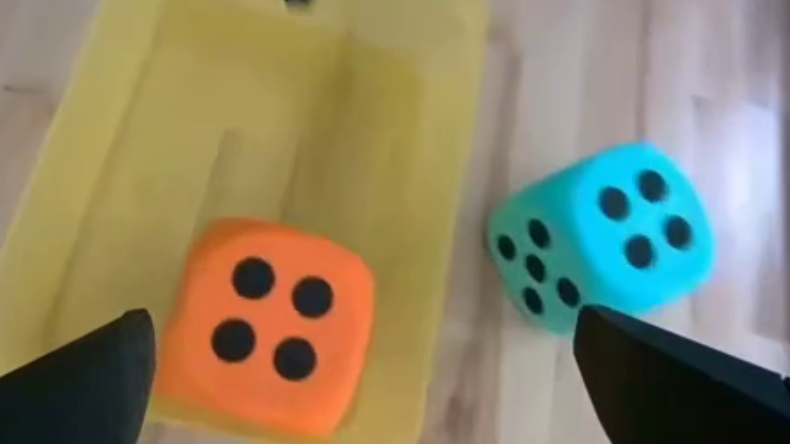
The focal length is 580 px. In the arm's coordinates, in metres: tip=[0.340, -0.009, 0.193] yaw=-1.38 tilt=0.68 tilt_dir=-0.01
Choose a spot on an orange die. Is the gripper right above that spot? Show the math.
Orange die: pixel (265, 337)
Going straight down, the gripper lands at: (300, 386)
Error right in the picture ≈ -0.014 m
Error up in the picture ≈ 0.019 m
Picture right, in the arm's axes = (cos(yaw), sin(yaw)) = (cos(-1.38), sin(-1.38)) = (0.190, -0.982)
Picture up, in the arm's axes = (-sin(yaw), cos(yaw)) = (0.982, 0.190)
Move = error right · picture right + error up · picture up = -0.014 · (0.190, -0.982) + 0.019 · (0.982, 0.190) = (0.016, 0.017) m
Target = tip + move = (0.340, -0.009) + (0.016, 0.017) = (0.356, 0.008) m
Distance to move = √(0.016² + 0.017²) = 0.023 m
Lined up (within 0.02 m)? 0.023 ≥ 0.02, so no
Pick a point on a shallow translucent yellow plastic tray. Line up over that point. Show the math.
Shallow translucent yellow plastic tray: pixel (257, 109)
Going straight down, the gripper lands at: (300, 386)
Error right in the picture ≈ -0.019 m
Error up in the picture ≈ 0.162 m
Picture right, in the arm's axes = (cos(yaw), sin(yaw)) = (cos(-1.38), sin(-1.38)) = (0.190, -0.982)
Picture up, in the arm's axes = (-sin(yaw), cos(yaw)) = (0.982, 0.190)
Move = error right · picture right + error up · picture up = -0.019 · (0.190, -0.982) + 0.162 · (0.982, 0.190) = (0.155, 0.049) m
Target = tip + move = (0.340, -0.009) + (0.155, 0.049) = (0.495, 0.040) m
Distance to move = √(0.155² + 0.049²) = 0.163 m
Lined up before the move (within 0.02 m)? 0.163 ≥ 0.02, so no
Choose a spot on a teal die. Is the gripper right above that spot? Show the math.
Teal die: pixel (601, 236)
Going straight down, the gripper lands at: (300, 386)
Error right in the picture ≈ 0.143 m
Error up in the picture ≈ 0.071 m
Picture right, in the arm's axes = (cos(yaw), sin(yaw)) = (cos(-1.38), sin(-1.38)) = (0.190, -0.982)
Picture up, in the arm's axes = (-sin(yaw), cos(yaw)) = (0.982, 0.190)
Move = error right · picture right + error up · picture up = 0.143 · (0.190, -0.982) + 0.071 · (0.982, 0.190) = (0.097, -0.127) m
Target = tip + move = (0.340, -0.009) + (0.097, -0.127) = (0.437, -0.136) m
Distance to move = √(0.097² + (-0.127)²) = 0.160 m
Lined up (within 0.02 m)? 0.160 ≥ 0.02, so no
